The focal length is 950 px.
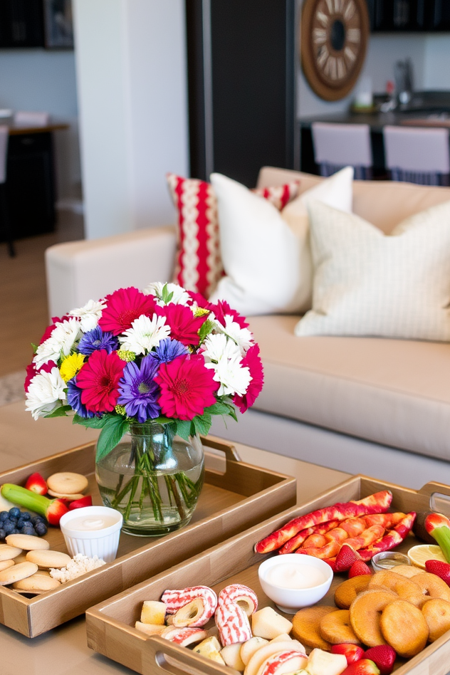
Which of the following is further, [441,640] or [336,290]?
[336,290]

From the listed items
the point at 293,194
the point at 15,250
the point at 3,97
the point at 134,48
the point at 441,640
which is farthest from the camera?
the point at 3,97

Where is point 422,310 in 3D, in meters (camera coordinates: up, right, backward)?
(0.07, 0.55, -2.65)

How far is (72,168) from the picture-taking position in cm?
861

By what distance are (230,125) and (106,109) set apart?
2.34ft

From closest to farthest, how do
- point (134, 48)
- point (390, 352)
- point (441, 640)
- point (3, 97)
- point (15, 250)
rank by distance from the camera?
1. point (441, 640)
2. point (390, 352)
3. point (134, 48)
4. point (15, 250)
5. point (3, 97)

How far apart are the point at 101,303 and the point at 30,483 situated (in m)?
0.40

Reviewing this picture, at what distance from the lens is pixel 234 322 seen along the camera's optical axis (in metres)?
1.60

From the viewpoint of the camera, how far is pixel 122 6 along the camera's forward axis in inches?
175

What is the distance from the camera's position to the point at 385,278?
2.64 m

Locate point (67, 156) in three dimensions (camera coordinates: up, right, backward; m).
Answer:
(1.62, -1.40, -8.57)

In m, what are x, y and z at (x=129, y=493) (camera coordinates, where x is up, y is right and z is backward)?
(-0.26, -0.16, -1.61)

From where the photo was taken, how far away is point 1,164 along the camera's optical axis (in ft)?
21.0

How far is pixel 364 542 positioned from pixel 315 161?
160 inches

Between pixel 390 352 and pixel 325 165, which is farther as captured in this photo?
pixel 325 165

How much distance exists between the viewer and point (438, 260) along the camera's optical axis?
2641 millimetres

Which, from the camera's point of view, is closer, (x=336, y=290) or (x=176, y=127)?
(x=336, y=290)

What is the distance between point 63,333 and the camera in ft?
5.07

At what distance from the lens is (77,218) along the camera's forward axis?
791 cm

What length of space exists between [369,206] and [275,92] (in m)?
2.51

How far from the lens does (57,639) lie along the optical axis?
1345 millimetres

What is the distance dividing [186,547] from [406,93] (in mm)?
5862

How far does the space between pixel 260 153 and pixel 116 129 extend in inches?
38.0
